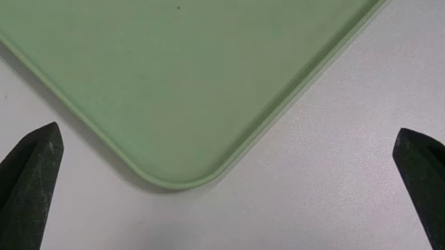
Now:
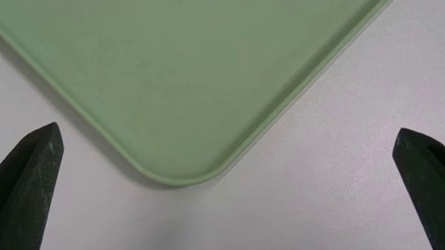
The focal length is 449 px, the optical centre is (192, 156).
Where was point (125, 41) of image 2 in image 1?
[125, 54]
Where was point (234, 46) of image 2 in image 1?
[228, 58]
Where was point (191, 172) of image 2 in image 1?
[188, 177]
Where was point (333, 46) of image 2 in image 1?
[322, 58]
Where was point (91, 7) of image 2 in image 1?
[93, 24]
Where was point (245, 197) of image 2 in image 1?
[240, 200]
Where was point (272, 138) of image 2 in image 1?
[265, 144]
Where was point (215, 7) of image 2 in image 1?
[210, 23]
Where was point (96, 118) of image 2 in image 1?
[98, 126]
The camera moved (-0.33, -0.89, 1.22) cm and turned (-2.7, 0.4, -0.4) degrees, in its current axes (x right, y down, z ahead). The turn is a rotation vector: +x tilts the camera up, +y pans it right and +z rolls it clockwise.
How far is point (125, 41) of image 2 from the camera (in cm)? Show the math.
Match in image 1: (125, 54)
Lens distortion: small
Without the rotation = (125, 54) rotated by (2.7, -0.4, 0.4) degrees = (122, 31)
Parallax in y = 31 - 41 = -10 px
Pixels from centre = 31 - 156 = -125 px
Depth = (focal length * move down - pixels from centre * move ahead) / parallax = (449 * (-0.89) - (-125) * 1.22) / (-10) = (-399.61 - (-152.5)) / (-10) = -247.11 / (-10) = 24.7 cm
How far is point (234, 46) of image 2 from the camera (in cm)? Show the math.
Match in image 1: (228, 58)
Lens distortion: small
Without the rotation = (228, 58) rotated by (2.7, -0.4, 0.4) degrees = (226, 36)
Parallax in y = 36 - 46 = -10 px
Pixels from centre = 36 - 156 = -120 px
Depth = (focal length * move down - pixels from centre * move ahead) / parallax = (449 * (-0.89) - (-120) * 1.22) / (-10) = (-399.61 - (-146.4)) / (-10) = -253.21 / (-10) = 25.3 cm
